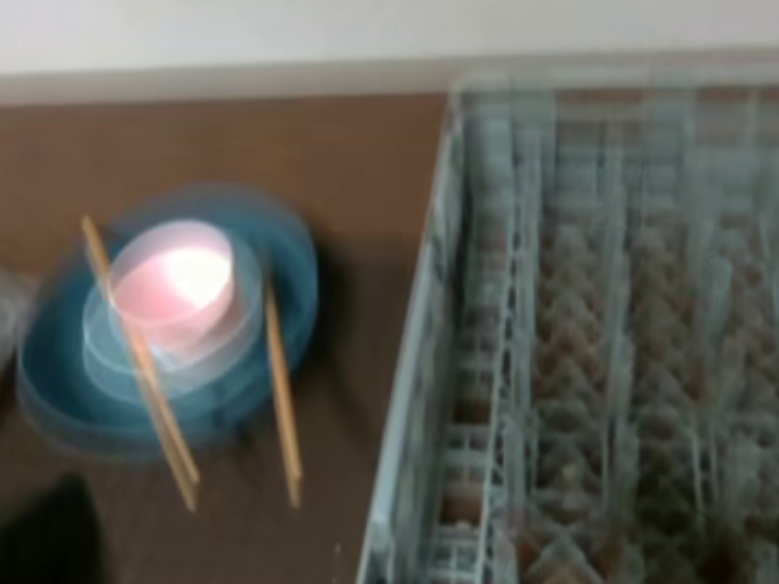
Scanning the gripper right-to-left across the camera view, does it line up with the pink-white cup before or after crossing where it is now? After
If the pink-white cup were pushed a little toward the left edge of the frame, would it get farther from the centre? Yes
